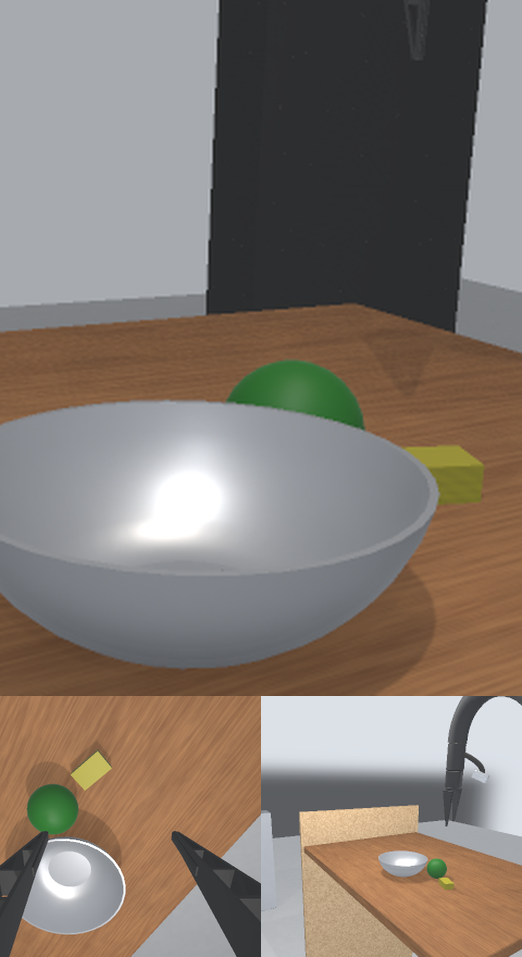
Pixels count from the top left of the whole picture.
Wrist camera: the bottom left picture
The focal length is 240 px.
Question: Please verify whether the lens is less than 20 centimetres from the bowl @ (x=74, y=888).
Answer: No.

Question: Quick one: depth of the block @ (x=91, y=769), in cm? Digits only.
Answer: 30

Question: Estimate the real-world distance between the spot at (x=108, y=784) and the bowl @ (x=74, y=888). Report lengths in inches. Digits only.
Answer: 7

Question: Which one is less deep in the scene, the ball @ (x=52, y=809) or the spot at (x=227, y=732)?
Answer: ball @ (x=52, y=809)

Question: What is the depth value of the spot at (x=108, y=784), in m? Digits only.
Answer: 0.33

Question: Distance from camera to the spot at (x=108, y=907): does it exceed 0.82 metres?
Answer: No.

